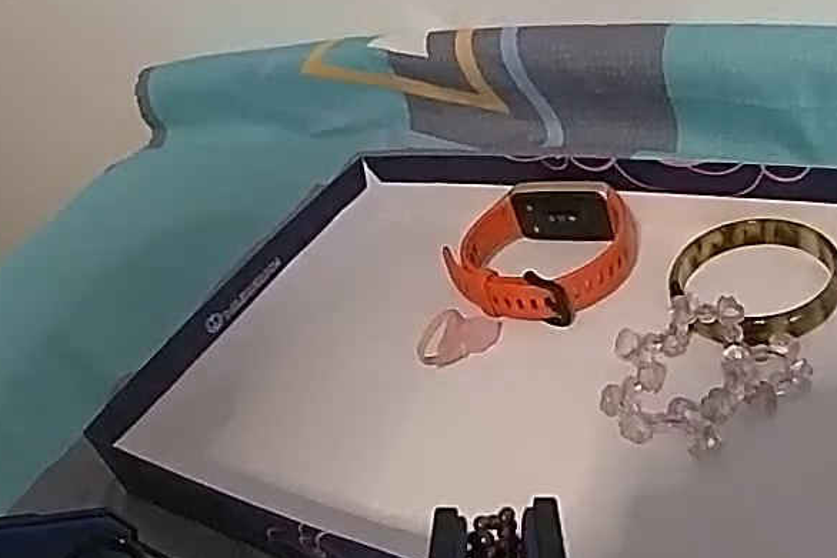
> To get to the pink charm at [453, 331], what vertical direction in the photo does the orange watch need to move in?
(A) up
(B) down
(B) down
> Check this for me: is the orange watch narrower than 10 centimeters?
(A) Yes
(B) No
(A) Yes
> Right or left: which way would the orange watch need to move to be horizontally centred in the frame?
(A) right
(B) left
(B) left
